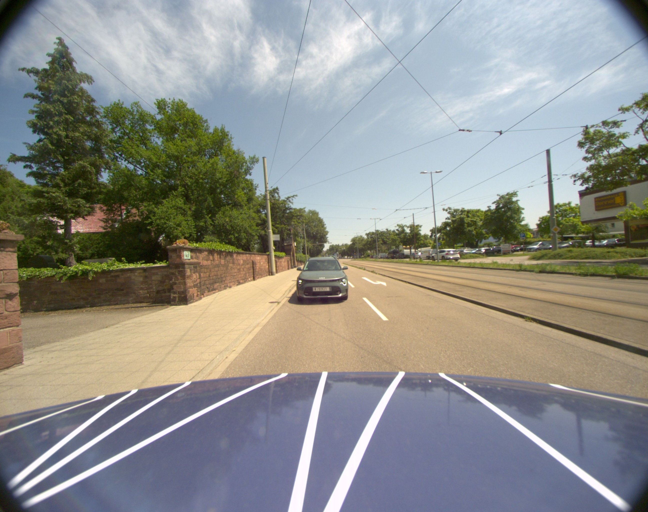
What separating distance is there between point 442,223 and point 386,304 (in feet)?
134

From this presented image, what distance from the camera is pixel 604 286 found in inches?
325

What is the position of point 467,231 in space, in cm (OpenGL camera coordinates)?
(2353, 443, -3757)

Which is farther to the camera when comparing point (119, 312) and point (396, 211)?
point (396, 211)

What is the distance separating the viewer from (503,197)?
3582 cm

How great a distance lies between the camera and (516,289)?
349 inches

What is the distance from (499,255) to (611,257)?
63.9 ft

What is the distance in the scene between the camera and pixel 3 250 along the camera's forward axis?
3.31m

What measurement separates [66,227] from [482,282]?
18910 mm

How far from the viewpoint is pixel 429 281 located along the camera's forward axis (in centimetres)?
1239

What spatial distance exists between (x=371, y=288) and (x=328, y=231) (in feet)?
203

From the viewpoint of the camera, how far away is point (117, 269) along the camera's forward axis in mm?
8389

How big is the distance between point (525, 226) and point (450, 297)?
37.7 meters

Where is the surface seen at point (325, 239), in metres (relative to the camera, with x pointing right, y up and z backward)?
(0.18, 6.18, -73.82)

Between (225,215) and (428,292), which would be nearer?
(428,292)

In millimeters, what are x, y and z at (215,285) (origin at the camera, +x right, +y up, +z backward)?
(-4976, -1216, -10301)

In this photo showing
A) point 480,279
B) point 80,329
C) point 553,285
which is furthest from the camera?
point 480,279

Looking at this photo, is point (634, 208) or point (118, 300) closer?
point (118, 300)

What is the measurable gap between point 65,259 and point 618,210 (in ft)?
135

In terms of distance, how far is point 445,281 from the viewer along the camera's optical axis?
12.1 m

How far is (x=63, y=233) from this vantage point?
32.0 feet

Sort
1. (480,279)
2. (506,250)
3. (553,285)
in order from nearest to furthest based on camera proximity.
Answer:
(553,285), (480,279), (506,250)

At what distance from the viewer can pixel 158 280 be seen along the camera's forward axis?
8.24 metres
